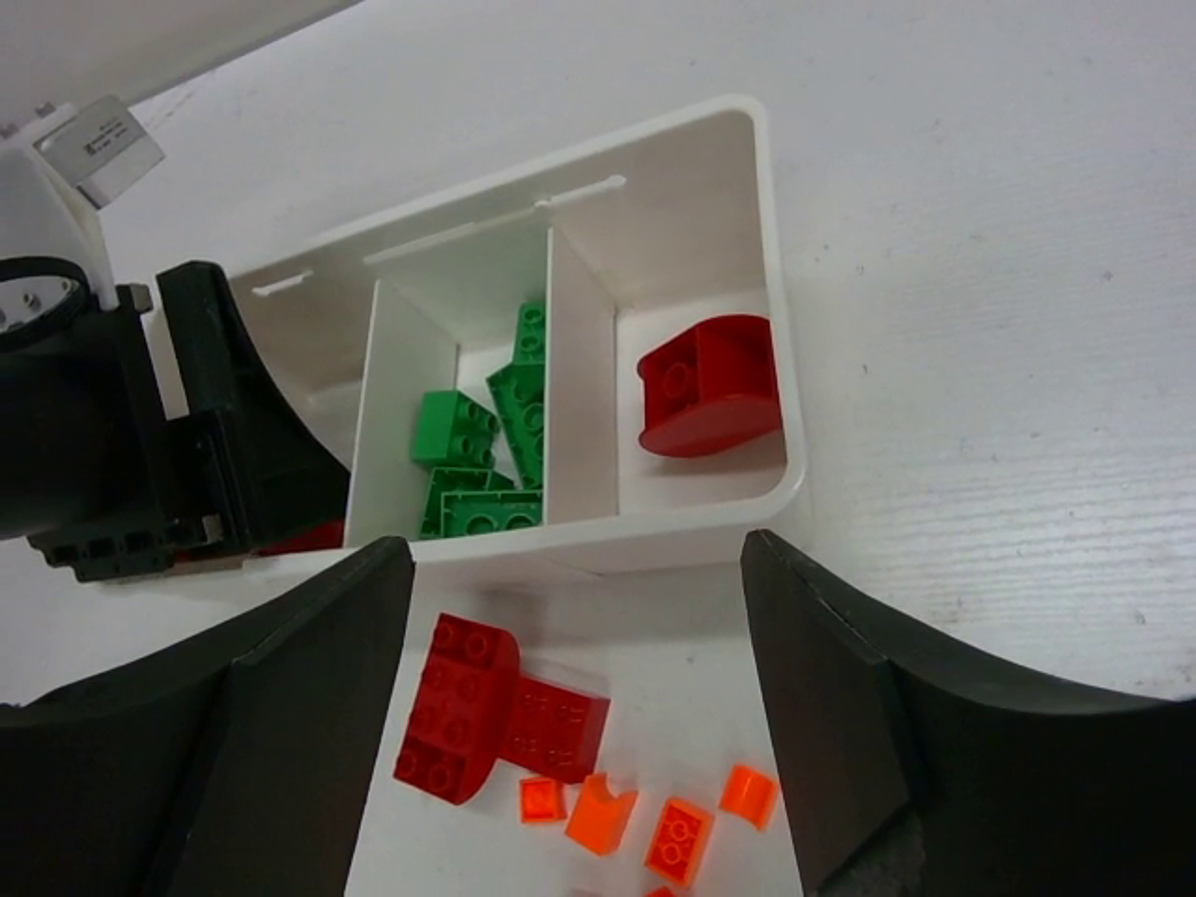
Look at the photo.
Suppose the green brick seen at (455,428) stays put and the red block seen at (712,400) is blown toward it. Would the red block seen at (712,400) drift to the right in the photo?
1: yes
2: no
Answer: 2
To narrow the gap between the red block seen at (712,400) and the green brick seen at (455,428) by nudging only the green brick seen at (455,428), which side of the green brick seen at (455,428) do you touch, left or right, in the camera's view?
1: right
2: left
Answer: 2
